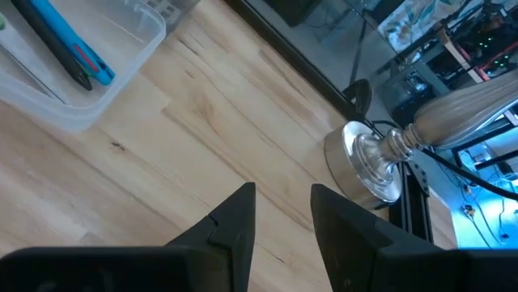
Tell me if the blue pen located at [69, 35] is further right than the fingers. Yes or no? no
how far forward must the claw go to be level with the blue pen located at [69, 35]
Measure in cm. Roughly 12.3 cm ahead of the tips.
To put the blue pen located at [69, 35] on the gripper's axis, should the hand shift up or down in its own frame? Move the gripper up.
